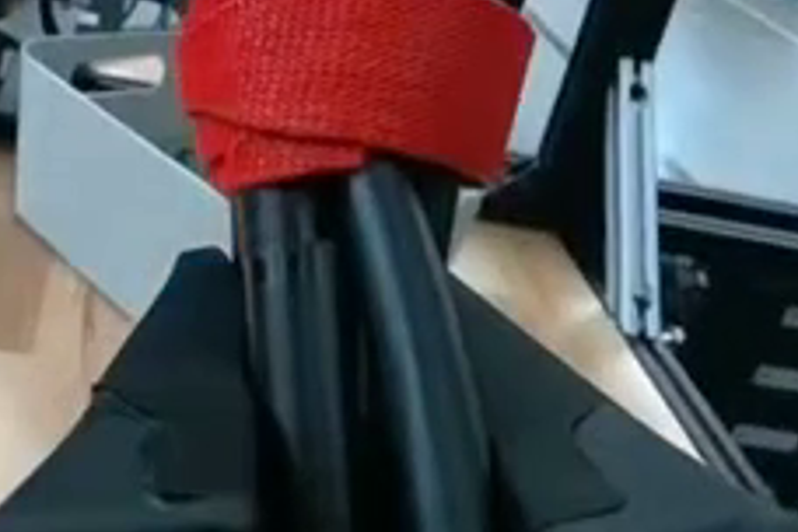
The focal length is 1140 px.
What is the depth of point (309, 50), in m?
0.09
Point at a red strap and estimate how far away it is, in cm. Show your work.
Pixel: (351, 61)
Endpoints: (180, 70), (523, 70)
Size in the image = 523 - 180 = 343 px
Real size ~ 2.7 cm
Depth = focal length * real size / size in the image = 1140 * 2.7 / 343 = 9.0 cm
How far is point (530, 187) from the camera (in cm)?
66.8
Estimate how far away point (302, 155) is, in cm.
8.6
